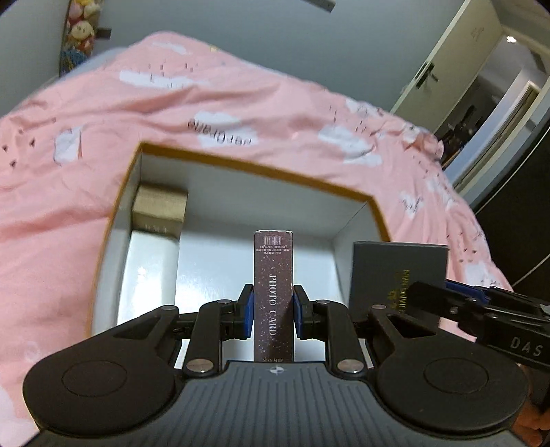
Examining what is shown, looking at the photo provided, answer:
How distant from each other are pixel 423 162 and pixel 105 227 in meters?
1.135

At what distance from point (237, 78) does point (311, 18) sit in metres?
1.396

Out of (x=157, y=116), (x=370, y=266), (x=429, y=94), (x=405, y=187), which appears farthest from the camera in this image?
(x=429, y=94)

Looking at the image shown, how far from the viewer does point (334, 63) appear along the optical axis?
5.219 ft

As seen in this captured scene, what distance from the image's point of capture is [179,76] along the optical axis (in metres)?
0.534

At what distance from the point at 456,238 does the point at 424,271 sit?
23.76 inches

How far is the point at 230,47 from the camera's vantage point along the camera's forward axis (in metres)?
1.435

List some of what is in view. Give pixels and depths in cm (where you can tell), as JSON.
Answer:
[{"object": "slim maroon box", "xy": [273, 285], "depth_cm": 13.4}, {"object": "white box", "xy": [150, 272], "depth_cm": 23.9}, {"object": "gold box", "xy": [160, 208], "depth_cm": 25.1}, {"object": "open orange box", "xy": [113, 220], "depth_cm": 17.2}, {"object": "dark grey box", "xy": [395, 275], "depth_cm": 16.0}, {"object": "doorway", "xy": [488, 89]}]

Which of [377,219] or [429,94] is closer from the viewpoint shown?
[377,219]

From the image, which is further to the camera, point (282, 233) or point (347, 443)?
point (282, 233)

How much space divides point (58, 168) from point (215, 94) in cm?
34.3

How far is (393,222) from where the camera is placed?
0.544 m

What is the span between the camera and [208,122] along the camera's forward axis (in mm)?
443

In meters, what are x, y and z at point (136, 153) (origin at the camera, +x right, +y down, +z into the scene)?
(-0.131, -0.070, 0.210)

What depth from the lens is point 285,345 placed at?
12.3cm

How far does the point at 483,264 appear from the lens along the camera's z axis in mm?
457

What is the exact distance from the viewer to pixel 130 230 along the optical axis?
251 mm

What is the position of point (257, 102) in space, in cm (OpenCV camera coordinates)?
(-4.0, -27.3, 51.2)
